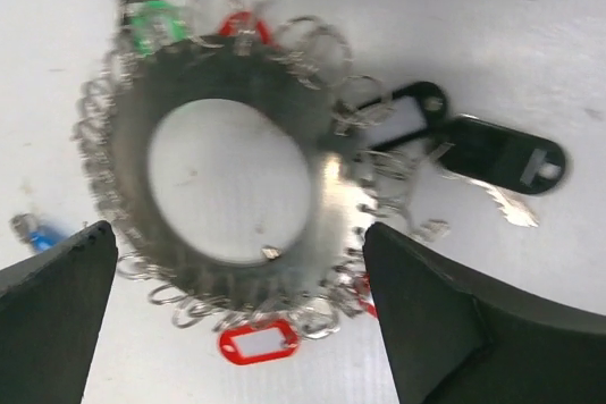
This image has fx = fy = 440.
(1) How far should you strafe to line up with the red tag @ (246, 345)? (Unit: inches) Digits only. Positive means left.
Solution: -0.1
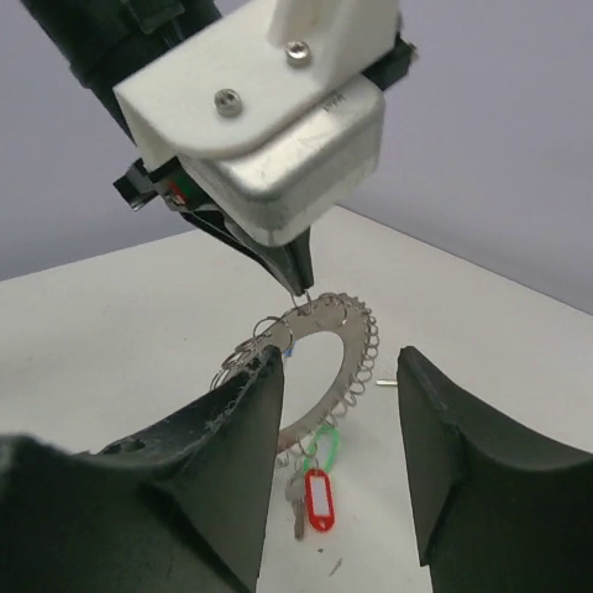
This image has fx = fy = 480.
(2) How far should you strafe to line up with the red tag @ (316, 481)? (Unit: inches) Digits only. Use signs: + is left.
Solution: +0.9
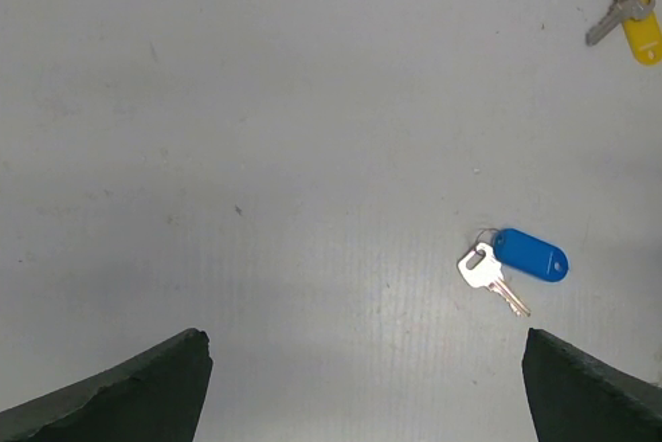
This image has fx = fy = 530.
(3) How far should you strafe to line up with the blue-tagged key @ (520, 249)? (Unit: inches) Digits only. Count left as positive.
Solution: -3.4
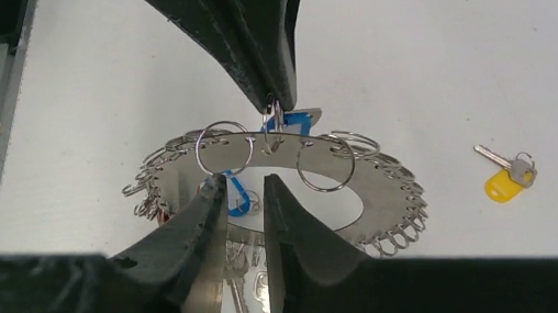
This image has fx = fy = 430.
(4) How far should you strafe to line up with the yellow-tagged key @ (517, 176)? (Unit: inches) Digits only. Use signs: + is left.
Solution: -8.9
